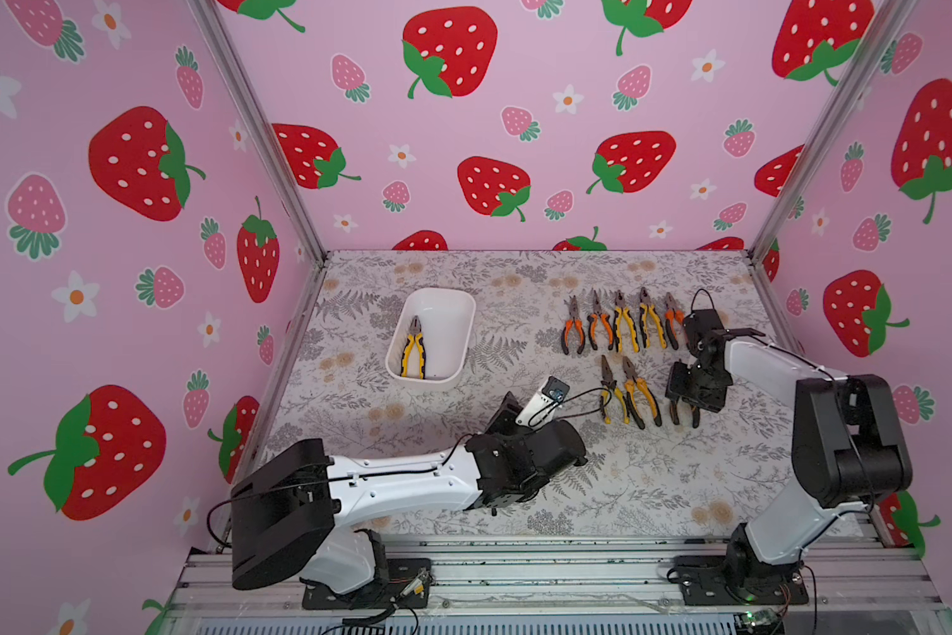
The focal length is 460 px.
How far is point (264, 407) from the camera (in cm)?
100.0
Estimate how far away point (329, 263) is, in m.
1.23
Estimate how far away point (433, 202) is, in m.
1.16
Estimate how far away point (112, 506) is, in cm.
63.6
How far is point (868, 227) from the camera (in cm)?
88.2
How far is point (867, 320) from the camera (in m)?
0.89
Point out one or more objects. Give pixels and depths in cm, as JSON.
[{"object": "orange black pliers in box", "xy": [591, 320], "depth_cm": 108.8}, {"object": "white plastic storage box", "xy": [446, 316], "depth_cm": 109.1}, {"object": "aluminium rail frame", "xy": [533, 594], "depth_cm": 74.6}, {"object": "yellow black combination pliers", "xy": [415, 337], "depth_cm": 104.8}]
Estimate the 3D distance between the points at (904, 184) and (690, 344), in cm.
46.3
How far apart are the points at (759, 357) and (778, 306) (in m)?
0.66
